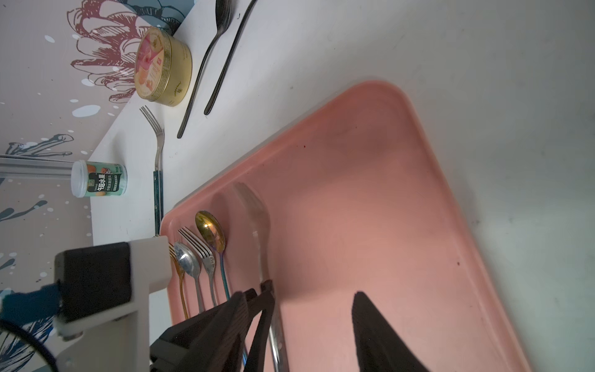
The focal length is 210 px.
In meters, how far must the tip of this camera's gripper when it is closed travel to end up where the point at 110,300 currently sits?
0.09

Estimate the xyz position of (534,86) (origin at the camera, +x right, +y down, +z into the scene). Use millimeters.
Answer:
(140, -54, 123)

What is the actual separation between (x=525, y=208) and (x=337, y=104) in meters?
0.14

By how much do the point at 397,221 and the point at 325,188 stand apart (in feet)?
0.21

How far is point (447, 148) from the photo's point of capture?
145 millimetres

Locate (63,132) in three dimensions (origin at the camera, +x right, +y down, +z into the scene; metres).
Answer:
(-0.568, -0.115, 0.505)

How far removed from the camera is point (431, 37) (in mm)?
152

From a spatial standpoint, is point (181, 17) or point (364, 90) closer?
point (364, 90)

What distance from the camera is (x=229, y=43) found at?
274 millimetres

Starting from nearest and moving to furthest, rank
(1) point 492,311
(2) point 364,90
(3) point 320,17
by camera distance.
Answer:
1. (1) point 492,311
2. (2) point 364,90
3. (3) point 320,17

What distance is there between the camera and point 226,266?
10.35 inches

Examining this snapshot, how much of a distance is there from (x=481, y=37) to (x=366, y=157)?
0.10m

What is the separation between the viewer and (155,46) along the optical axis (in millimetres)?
303

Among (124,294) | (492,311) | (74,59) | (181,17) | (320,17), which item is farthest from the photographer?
(74,59)

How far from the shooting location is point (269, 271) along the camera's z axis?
0.741 feet

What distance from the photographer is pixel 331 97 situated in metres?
0.19

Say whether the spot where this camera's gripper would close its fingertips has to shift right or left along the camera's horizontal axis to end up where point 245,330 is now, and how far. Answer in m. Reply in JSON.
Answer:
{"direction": "left", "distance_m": 0.025}

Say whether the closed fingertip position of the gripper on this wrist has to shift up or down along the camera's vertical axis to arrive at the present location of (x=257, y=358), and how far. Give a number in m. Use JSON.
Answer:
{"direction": "down", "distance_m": 0.067}

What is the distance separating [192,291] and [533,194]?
1.209 feet

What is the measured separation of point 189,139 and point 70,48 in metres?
0.27

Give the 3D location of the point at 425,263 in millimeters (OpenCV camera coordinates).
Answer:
(91, 53, 149)

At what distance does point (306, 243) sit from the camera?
20.1cm

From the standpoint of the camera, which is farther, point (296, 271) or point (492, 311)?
point (296, 271)

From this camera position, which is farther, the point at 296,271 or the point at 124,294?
the point at 296,271

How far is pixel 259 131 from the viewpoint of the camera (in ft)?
0.79

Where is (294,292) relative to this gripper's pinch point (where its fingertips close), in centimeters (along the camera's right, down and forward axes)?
(-0.4, 5.0, 11.2)

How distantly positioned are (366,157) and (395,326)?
12.4cm
